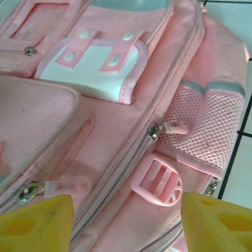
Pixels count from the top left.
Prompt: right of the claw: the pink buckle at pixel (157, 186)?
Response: yes

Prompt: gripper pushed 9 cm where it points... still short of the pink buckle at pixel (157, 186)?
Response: no

